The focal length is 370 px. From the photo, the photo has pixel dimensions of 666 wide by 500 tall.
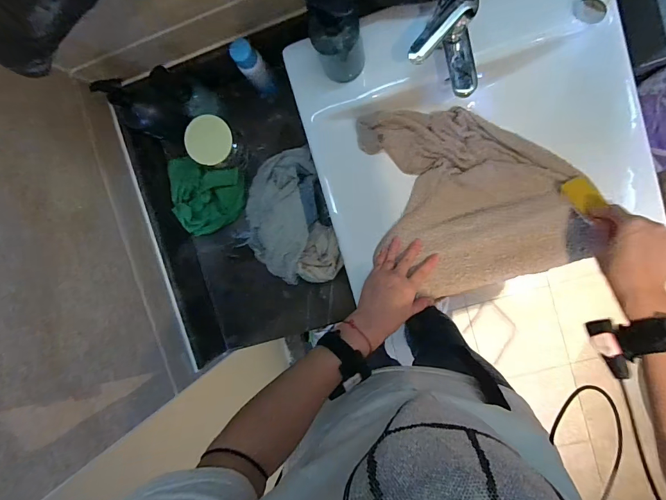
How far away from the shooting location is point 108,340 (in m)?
0.51

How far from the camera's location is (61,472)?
1.284ft

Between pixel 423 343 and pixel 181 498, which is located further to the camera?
pixel 423 343

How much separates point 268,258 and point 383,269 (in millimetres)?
219

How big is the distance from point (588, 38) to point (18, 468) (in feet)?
2.83

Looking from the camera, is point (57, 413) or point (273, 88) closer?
point (57, 413)

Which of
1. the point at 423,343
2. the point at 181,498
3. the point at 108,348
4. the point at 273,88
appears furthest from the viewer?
the point at 423,343

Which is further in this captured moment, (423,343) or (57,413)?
(423,343)

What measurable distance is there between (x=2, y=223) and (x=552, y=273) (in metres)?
1.49

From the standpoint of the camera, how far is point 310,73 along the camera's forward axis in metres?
0.57

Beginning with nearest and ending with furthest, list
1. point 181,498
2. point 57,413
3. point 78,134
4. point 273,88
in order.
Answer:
point 181,498 < point 57,413 < point 78,134 < point 273,88

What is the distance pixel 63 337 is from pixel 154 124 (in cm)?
40.5

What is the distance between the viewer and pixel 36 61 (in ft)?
1.12

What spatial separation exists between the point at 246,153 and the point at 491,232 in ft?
1.58

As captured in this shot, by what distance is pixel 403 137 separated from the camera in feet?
2.08

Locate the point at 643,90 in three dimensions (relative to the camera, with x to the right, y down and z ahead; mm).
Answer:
(517, -264, 607)

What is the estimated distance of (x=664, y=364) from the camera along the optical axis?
0.37 metres

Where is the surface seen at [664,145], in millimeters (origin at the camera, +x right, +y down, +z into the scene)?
(567, -178, 619)

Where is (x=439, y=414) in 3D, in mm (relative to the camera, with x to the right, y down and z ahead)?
(97, 150, 329)

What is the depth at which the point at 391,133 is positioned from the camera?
24.69 inches

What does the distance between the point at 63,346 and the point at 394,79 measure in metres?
0.58

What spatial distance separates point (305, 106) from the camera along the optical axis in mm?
592

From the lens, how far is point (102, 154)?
0.63 m
